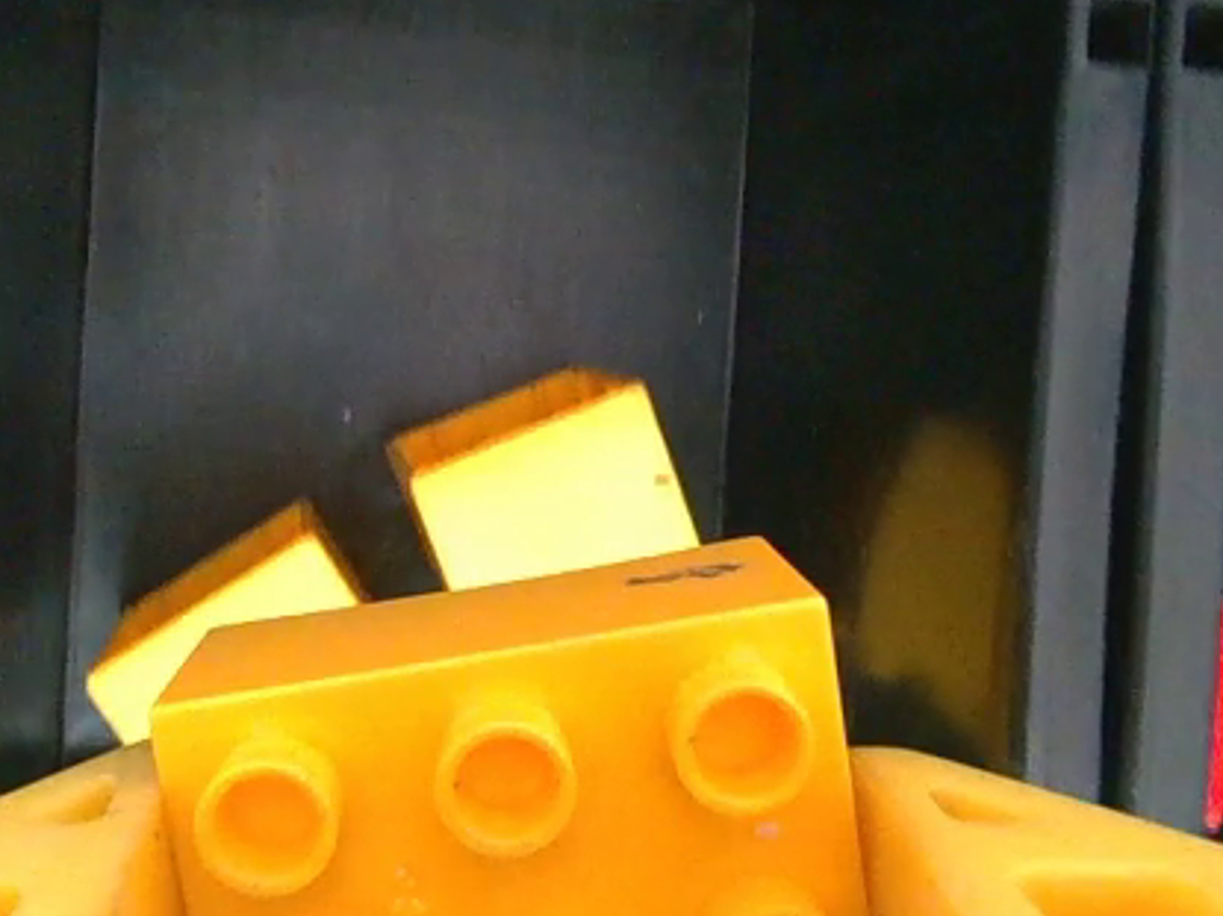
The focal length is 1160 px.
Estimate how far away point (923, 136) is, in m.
0.134
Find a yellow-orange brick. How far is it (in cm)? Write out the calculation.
Pixel: (514, 882)
Endpoints: (181, 888), (849, 772)
Span in pixels = sqrt((849 - 181)^2 + (888 - 772)^2) = 678 px
Actual span ≈ 4.7 cm
Distance = focal length * actual span / span in pixels = 1160 * 4.7 / 678 = 8.0 cm
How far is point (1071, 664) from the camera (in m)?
0.111
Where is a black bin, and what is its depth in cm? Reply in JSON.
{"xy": [425, 207], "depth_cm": 17.3}
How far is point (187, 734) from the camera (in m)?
0.077
